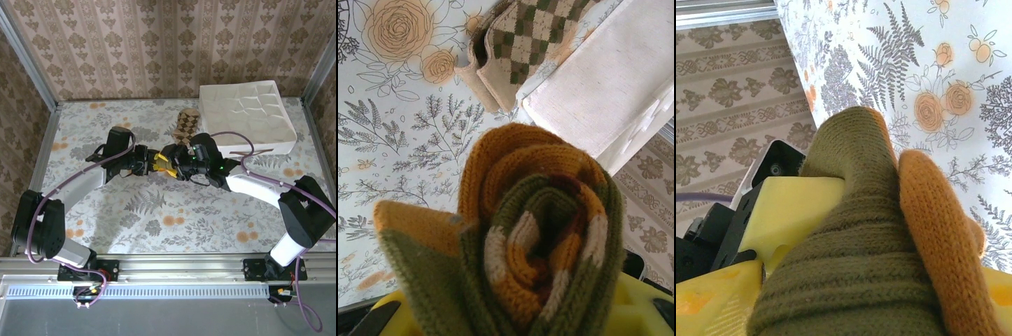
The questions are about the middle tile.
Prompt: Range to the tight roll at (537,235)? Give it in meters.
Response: 0.069 m or so.

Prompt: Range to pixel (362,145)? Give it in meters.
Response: 0.206 m or so.

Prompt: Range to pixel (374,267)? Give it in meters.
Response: 0.373 m or so.

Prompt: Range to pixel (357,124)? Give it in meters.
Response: 0.189 m or so.

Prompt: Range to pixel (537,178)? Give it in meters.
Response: 0.073 m or so.

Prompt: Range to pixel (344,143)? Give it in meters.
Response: 0.194 m or so.

